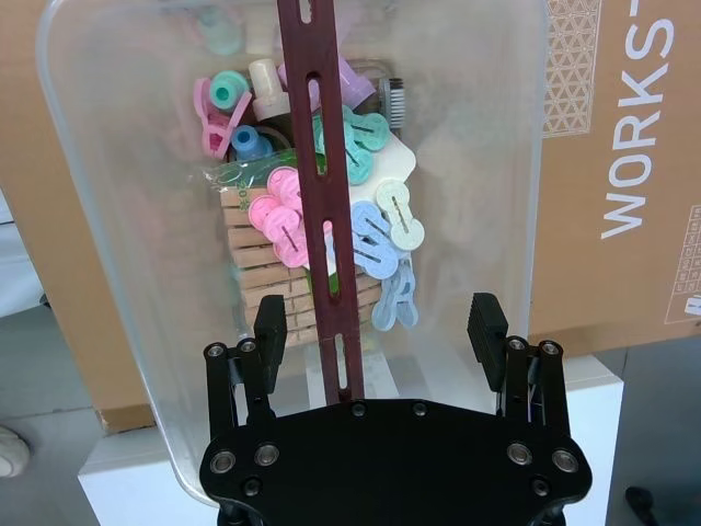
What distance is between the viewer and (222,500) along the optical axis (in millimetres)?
102

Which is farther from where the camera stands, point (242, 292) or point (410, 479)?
point (242, 292)

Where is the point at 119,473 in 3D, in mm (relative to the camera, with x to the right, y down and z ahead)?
(-204, 188, 380)

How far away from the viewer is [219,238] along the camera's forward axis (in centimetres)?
33.7

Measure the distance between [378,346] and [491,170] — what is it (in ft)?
0.576

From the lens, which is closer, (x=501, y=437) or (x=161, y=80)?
(x=501, y=437)

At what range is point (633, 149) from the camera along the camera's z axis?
0.353 m

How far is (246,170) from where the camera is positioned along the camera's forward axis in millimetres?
297

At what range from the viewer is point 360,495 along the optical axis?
101 mm

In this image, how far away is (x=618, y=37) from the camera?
319 millimetres

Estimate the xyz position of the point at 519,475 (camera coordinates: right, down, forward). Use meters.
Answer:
(0.042, 0.052, 0.105)

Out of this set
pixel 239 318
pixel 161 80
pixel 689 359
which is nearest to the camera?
pixel 161 80

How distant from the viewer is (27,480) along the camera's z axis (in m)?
1.048

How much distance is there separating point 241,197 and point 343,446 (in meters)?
0.220

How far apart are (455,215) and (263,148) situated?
0.164 m

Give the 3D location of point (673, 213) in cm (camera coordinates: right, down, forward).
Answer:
(29.0, -4.5, 38.0)

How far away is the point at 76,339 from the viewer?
362 mm

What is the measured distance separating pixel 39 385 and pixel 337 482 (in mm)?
1131

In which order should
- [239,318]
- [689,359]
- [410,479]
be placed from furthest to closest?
1. [689,359]
2. [239,318]
3. [410,479]

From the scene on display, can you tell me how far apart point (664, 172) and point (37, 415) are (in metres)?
1.254

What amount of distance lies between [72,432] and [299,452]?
1158mm

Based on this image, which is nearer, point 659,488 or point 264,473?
point 264,473

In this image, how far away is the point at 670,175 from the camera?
366 mm
